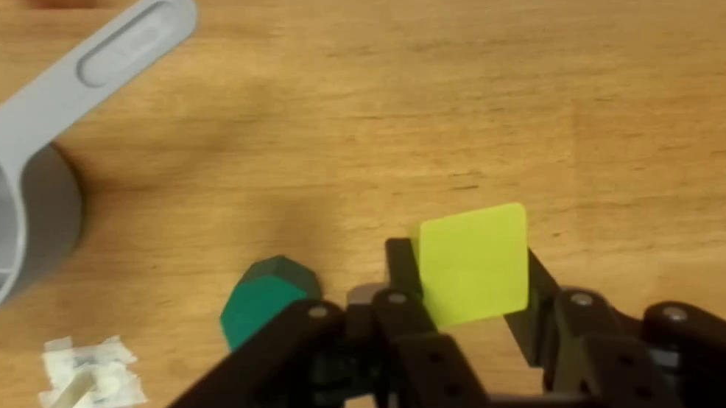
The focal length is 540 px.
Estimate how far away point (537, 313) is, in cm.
13.6
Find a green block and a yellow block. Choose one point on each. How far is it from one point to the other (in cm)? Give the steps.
Green block: pixel (278, 282), depth ≈ 21.3 cm
Yellow block: pixel (471, 249), depth ≈ 14.0 cm
Gap in the image plane ≈ 6.3 cm
Depth gap = 21.3 − 14.0 = 7.3 cm
Distance = √(gap in the image plane² + depth gap²) = √(6.3² + 7.3²) = 9.6 cm
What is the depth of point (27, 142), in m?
0.18
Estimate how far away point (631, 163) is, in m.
0.25
